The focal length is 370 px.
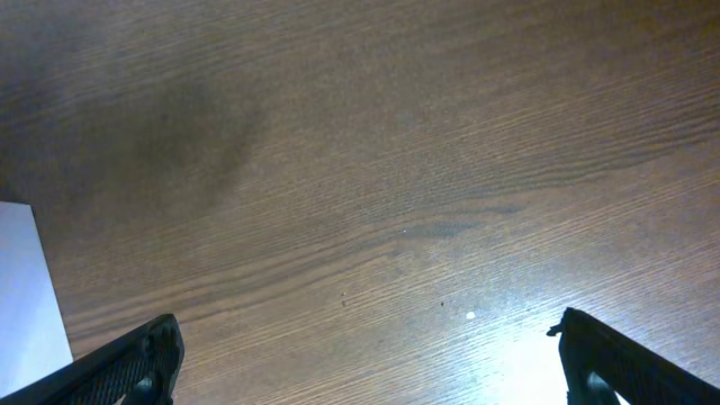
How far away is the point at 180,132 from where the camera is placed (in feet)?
0.87

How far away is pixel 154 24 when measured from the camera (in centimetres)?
27.3

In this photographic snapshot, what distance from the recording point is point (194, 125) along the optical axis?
10.46 inches

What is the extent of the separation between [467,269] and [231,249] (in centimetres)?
17.0

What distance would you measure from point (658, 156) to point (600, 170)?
0.05m

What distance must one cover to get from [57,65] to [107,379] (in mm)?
297

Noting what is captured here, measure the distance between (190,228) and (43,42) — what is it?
178 mm

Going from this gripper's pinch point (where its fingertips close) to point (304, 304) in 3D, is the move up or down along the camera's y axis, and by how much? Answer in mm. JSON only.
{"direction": "down", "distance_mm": 37}

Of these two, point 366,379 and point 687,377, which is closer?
point 687,377

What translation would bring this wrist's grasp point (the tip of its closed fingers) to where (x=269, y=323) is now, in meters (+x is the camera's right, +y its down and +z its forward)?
(-0.061, 0.050, 0.159)

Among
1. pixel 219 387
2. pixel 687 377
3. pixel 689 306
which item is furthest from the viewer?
pixel 689 306

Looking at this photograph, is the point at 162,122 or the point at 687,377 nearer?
the point at 687,377

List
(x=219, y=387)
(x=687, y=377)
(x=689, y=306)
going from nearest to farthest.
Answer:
(x=687, y=377)
(x=219, y=387)
(x=689, y=306)

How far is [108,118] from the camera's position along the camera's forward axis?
0.26 metres

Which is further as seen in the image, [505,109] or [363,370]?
[505,109]

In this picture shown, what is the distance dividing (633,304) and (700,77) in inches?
7.56

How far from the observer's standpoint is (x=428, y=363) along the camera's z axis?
0.841ft

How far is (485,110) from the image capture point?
279 millimetres

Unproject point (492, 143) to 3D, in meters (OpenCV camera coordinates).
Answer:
(0.103, -0.044, 0.276)

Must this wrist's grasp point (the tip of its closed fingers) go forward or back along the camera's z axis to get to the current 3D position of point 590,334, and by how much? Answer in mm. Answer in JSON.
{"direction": "back", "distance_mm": 17}

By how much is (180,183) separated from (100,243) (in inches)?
2.67

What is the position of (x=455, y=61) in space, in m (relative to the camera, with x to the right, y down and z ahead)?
(0.076, -0.109, 0.283)

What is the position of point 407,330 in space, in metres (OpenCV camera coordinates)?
(0.036, 0.091, 0.258)

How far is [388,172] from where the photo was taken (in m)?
0.27

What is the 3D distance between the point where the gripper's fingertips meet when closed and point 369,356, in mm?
176

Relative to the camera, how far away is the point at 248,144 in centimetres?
26.6

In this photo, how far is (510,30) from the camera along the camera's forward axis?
0.29m
